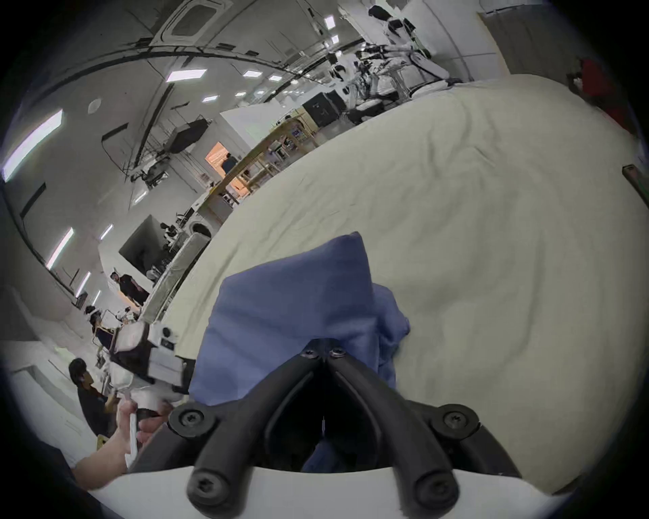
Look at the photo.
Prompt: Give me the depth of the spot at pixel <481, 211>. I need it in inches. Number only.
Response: 5.4

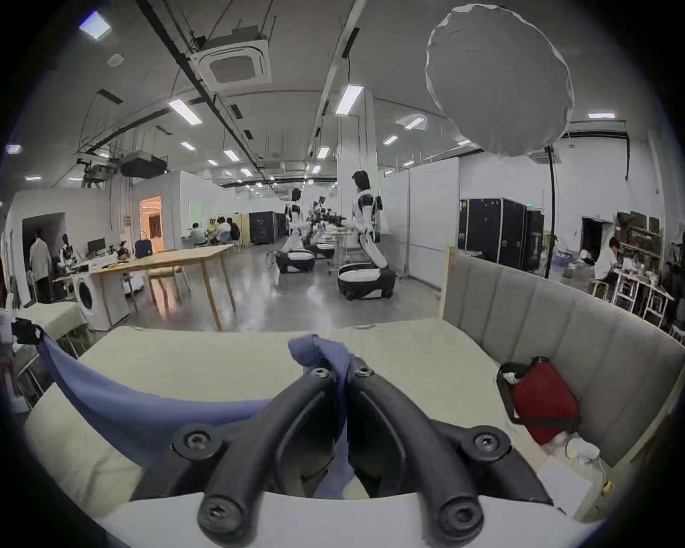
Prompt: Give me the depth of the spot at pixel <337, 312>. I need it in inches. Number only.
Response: 83.0

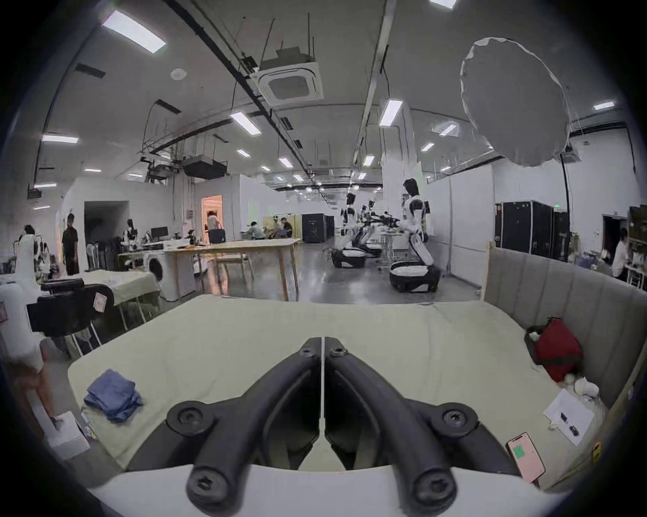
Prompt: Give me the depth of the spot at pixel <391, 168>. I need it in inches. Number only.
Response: 210.0

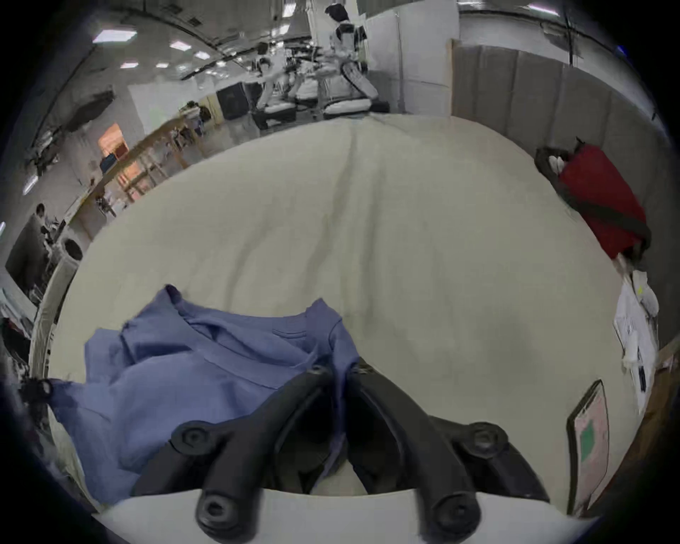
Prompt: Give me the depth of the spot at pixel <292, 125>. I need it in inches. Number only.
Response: 99.0

